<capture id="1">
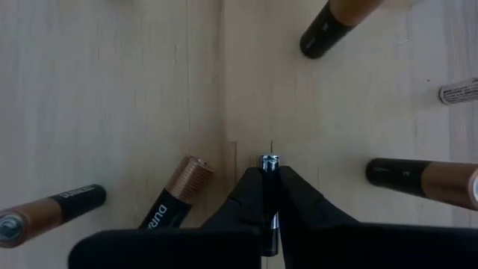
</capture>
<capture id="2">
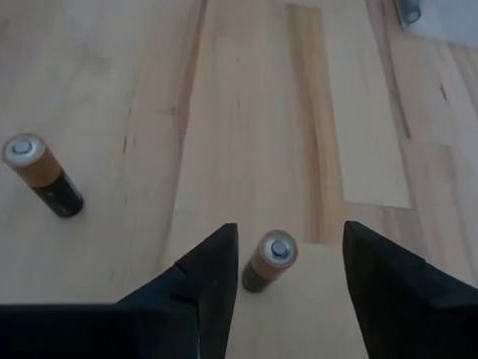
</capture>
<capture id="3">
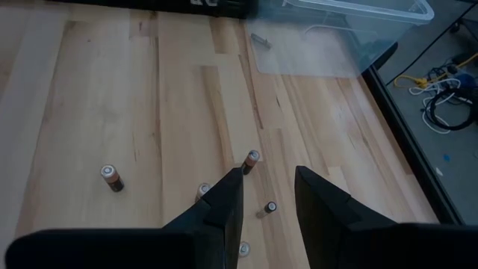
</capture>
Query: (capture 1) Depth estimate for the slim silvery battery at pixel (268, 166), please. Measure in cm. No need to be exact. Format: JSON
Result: {"estimate_cm": 10}
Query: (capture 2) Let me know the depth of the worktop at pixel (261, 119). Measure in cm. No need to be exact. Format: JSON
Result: {"estimate_cm": 20}
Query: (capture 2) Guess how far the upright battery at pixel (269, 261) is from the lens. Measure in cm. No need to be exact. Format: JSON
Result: {"estimate_cm": 11}
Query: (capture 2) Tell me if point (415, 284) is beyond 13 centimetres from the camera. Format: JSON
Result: {"estimate": false}
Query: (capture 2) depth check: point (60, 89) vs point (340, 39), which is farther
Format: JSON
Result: {"estimate": "point (340, 39)"}
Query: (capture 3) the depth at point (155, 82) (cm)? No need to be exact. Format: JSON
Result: {"estimate_cm": 36}
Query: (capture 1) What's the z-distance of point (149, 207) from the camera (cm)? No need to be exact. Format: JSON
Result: {"estimate_cm": 10}
